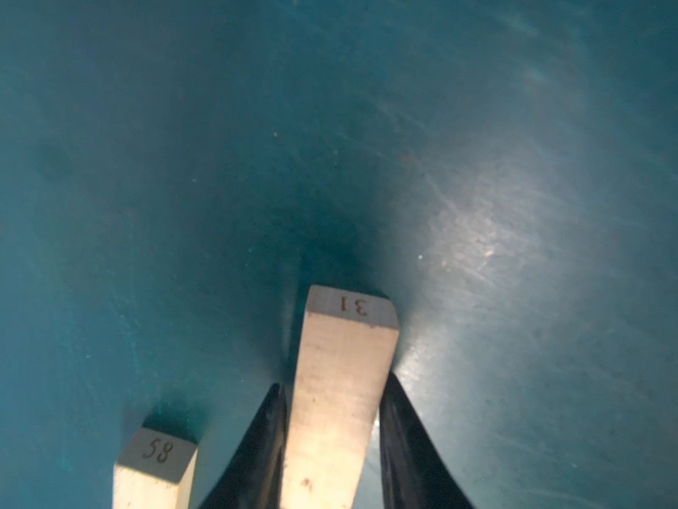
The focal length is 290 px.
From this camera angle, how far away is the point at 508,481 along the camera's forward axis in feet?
0.374

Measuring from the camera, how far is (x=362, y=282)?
0.285 feet

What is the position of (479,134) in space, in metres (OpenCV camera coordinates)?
(0.035, -0.028, 0.072)

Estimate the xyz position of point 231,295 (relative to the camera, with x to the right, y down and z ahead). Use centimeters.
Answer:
(-3.5, 1.2, 9.0)

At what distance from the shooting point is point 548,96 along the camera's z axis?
0.068 m

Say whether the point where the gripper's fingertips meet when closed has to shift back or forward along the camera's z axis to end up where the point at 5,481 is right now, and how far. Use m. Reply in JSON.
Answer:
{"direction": "forward", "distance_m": 0.032}

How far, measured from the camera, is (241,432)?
0.111m

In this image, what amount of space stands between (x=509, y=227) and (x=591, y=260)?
0.080 feet

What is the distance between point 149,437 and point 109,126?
0.347 feet

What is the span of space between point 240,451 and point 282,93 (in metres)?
0.081

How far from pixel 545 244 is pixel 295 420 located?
8.5 centimetres

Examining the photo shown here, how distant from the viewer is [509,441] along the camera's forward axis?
107mm

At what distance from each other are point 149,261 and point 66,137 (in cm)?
3.9

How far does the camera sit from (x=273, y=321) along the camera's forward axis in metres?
0.093

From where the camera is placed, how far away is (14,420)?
115 millimetres

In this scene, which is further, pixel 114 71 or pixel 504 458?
pixel 504 458

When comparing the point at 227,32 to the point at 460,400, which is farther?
the point at 460,400

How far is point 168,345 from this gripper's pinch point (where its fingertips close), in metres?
0.054

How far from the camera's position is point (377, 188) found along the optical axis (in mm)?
77

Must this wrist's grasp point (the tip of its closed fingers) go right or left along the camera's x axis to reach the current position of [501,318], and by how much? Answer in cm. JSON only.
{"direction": "right", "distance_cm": 5.6}

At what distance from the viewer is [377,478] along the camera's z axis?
0.384 feet

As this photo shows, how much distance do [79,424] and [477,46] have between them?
0.182 meters

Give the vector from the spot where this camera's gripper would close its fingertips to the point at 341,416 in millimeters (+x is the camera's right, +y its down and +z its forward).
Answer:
(8, 0, -11)

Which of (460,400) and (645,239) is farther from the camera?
(460,400)

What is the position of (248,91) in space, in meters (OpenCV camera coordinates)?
(-0.023, -0.039, 0.069)
